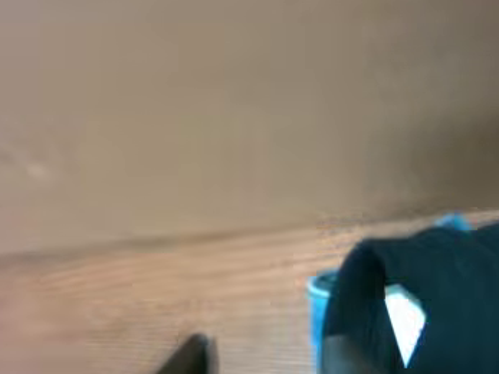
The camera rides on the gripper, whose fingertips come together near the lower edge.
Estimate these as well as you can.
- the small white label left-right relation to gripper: Right.
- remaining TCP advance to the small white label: 3.2 centimeters.
